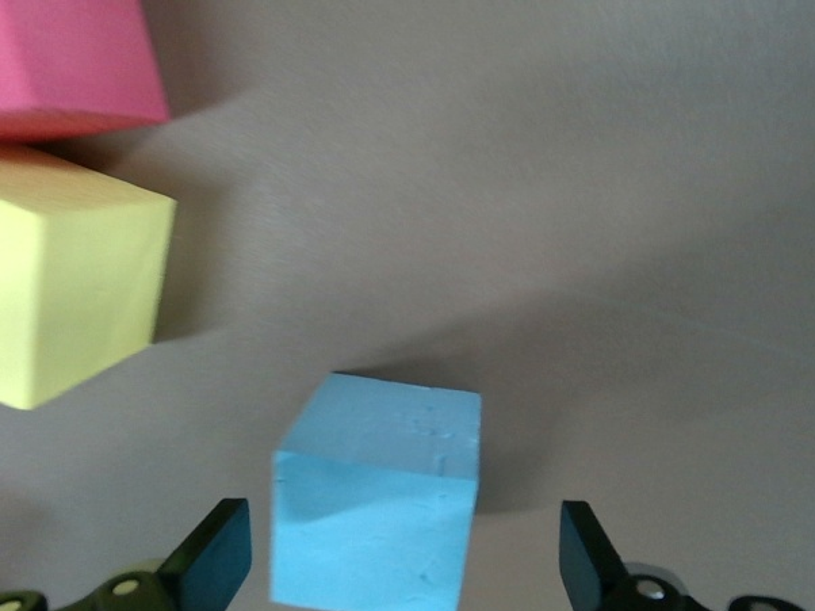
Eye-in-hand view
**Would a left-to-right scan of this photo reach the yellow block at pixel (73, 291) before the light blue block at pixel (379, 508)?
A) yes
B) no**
A

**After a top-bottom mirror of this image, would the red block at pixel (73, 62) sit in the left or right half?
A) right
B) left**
B

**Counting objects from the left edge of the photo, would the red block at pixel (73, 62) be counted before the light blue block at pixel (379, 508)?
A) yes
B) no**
A

